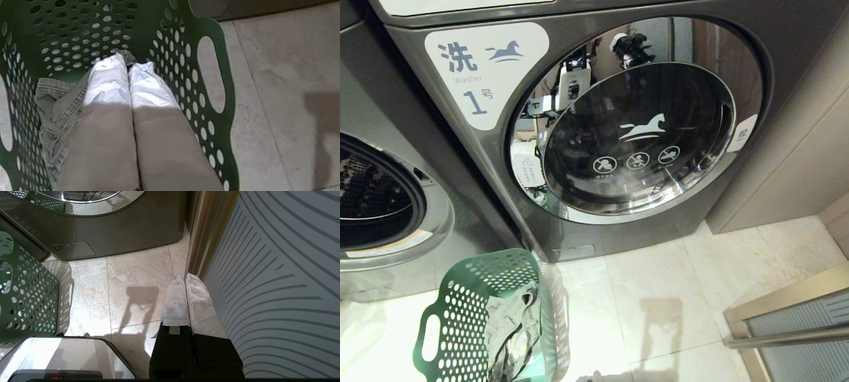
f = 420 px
**Question:** What's the depth of the basket at [89, 5] in this frame?
A) 0.382 metres B) 0.123 metres C) 0.674 metres D) 0.217 metres
**Answer:** C) 0.674 metres

**Question:** Is the spot at pixel [300, 179] at a shallower depth than the clothes at [55, 105]?
A) Yes B) No
**Answer:** B) No

**Question:** How far is the clothes at [55, 105] to the basket at [89, 5]?
A) 0.401 metres B) 0.193 metres
**Answer:** B) 0.193 metres

**Question:** How far off is the spot at pixel [167, 45] from whoever took this picture?
A) 0.704 metres B) 0.192 metres C) 1.348 metres D) 0.368 metres
**Answer:** A) 0.704 metres

